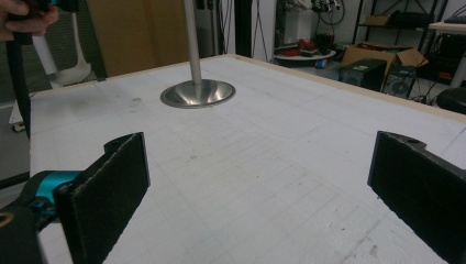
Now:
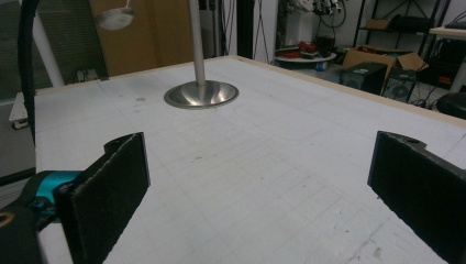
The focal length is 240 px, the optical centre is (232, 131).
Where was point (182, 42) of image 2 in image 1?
[181, 42]
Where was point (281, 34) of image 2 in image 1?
[280, 32]
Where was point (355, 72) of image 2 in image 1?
[354, 68]
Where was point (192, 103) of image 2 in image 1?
[189, 103]
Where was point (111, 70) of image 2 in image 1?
[110, 72]
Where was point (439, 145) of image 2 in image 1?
[438, 140]
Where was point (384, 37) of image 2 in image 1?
[383, 34]
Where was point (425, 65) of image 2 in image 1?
[425, 61]
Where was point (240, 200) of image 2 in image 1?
[235, 199]
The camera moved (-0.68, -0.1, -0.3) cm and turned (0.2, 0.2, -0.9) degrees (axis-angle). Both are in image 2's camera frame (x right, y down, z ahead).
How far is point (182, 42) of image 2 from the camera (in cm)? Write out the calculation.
Same point in image 1: (181, 42)
Lens distortion: small
With the camera's turn undone = (181, 42) rotated by (-0.2, -0.2, 0.9) degrees = (182, 42)
Shift in x = 182 - 182 = 0 px, too small to triangulate
Estimated depth ~ 177.3 cm
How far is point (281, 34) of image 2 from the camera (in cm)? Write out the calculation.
Same point in image 1: (280, 32)
Lens distortion: small
With the camera's turn undone = (280, 32) rotated by (-0.2, -0.2, 0.9) degrees = (281, 34)
Shift in x = 281 - 281 = 0 px, too small to triangulate
Estimated depth ~ 322.7 cm
